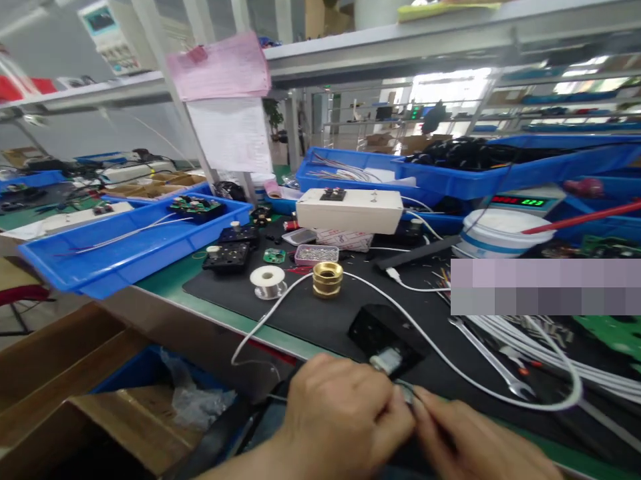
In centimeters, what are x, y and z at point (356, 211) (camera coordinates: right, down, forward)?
(6.7, -7.4, 40.8)

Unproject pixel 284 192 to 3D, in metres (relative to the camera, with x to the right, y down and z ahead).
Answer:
(-0.118, -0.203, 0.661)

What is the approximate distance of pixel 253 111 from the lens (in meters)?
0.424

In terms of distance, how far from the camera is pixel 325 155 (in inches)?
29.64

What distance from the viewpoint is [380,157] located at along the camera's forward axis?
2.760 feet

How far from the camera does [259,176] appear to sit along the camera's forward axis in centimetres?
74.4

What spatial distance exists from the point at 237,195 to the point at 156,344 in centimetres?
81.2

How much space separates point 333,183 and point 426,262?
1.165ft

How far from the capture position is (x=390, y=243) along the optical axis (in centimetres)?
52.4

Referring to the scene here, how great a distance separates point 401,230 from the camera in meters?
0.546

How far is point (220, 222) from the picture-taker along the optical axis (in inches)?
20.64

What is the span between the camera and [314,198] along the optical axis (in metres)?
0.431

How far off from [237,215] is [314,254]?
27.3 centimetres

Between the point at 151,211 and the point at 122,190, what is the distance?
9.76 inches

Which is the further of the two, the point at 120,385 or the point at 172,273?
the point at 120,385

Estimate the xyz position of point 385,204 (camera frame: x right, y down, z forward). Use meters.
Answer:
(0.120, -0.089, 0.403)

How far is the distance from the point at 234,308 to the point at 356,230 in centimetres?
30.6

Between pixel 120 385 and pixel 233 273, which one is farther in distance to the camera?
pixel 120 385

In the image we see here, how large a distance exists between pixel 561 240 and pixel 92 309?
4.572ft

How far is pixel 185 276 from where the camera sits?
1.486 ft
